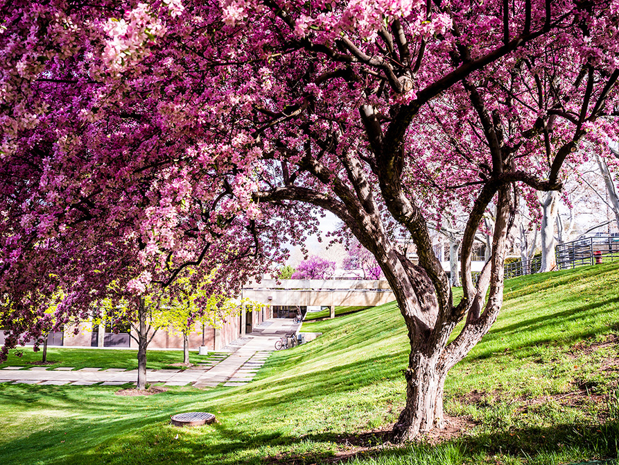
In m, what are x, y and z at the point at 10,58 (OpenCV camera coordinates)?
(-1.93, -1.12, 3.09)

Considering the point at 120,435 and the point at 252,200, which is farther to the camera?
the point at 120,435

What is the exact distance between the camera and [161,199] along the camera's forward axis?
172 inches

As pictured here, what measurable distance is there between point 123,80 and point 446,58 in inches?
192

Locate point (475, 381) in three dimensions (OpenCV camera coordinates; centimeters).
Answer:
(294, 263, 828)

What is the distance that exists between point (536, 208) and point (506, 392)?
12.1 feet

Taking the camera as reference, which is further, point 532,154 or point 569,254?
point 569,254

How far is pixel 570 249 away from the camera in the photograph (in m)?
28.9

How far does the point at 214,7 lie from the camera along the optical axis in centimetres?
420

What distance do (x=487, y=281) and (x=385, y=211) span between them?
5.55 m

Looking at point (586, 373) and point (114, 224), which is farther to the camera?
point (586, 373)

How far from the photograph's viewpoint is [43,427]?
525 inches

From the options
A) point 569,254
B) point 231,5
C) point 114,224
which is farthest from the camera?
point 569,254

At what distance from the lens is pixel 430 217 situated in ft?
41.3

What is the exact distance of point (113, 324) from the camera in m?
19.2

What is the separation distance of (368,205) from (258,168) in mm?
1988

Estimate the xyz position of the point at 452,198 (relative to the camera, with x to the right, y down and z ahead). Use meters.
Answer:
(3.02, -0.71, 9.90)

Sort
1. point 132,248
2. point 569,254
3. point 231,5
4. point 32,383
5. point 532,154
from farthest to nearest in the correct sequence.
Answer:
1. point 569,254
2. point 32,383
3. point 532,154
4. point 132,248
5. point 231,5

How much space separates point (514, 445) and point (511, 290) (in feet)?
51.0

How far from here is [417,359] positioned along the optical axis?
20.3 feet

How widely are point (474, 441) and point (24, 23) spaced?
5930 mm

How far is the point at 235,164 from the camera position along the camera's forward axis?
476 centimetres

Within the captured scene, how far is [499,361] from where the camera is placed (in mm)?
9055
